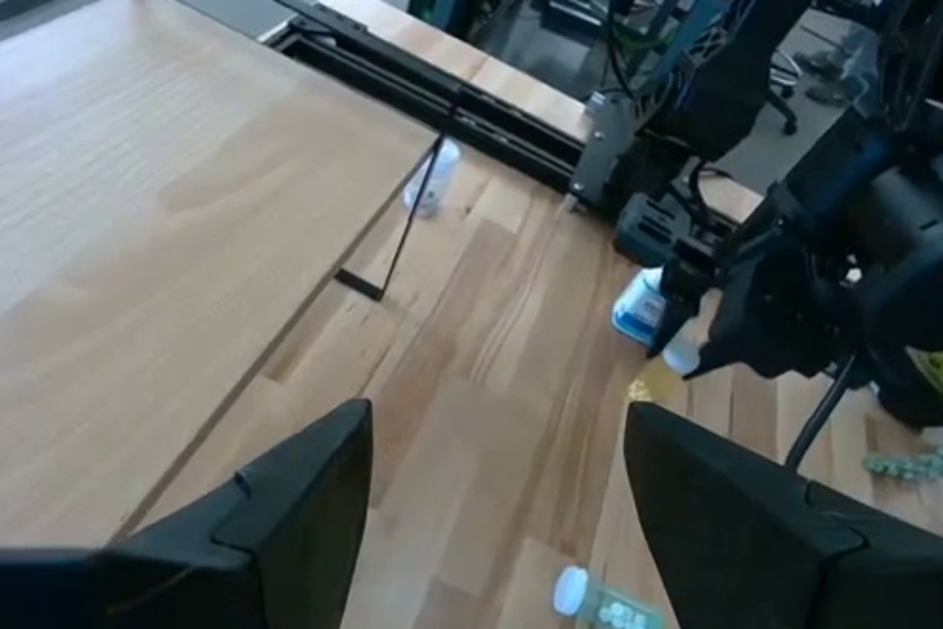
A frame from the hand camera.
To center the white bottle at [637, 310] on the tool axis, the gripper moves 13.7 centimetres to the right and 10.5 centimetres down.
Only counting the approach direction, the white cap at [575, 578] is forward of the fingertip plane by 19.0 centimetres.
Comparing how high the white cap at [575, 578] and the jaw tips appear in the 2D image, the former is lower.
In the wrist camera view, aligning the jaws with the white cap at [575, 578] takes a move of 6.0 centimetres to the right and 20.7 centimetres down.
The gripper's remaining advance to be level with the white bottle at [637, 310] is 37.8 centimetres.
